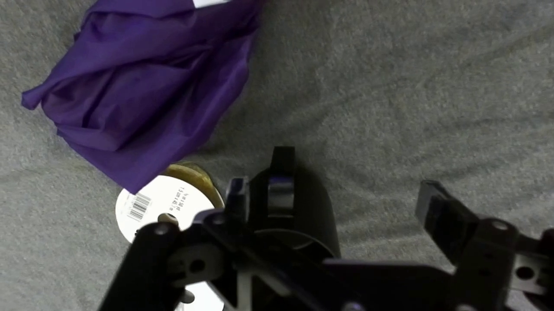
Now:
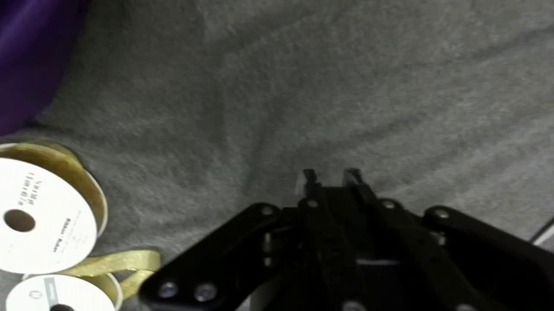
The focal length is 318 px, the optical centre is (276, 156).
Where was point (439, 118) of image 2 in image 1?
[515, 164]
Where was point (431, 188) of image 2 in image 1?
hidden
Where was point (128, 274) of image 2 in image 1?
hidden
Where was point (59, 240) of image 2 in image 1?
hidden
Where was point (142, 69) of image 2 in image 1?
[270, 116]
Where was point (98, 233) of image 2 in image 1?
hidden
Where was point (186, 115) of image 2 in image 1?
[297, 151]
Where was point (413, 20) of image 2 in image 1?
[494, 84]
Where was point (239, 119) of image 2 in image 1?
[338, 156]
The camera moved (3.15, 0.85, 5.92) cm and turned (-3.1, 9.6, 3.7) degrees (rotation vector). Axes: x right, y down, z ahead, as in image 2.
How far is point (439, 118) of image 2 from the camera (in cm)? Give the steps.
Match in image 1: (515, 164)
Lens distortion: small
With the camera's turn undone = (515, 164) rotated by (3.1, -9.6, -3.7) degrees = (440, 135)
Disparity in y = 135 - 118 = 17 px
Pixels from centre = 135 - 156 = -21 px
Depth = (focal length × move down - pixels from centre × move ahead) / disparity = (318 × 0.85 - (-21) × 5.92) / 17 = (270.3 - (-124.32)) / 17 = 394.62 / 17 = 23.2 cm
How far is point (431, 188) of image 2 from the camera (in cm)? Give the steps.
Match in image 1: hidden, so can't triangulate
Estimated depth ≈ 25.9 cm
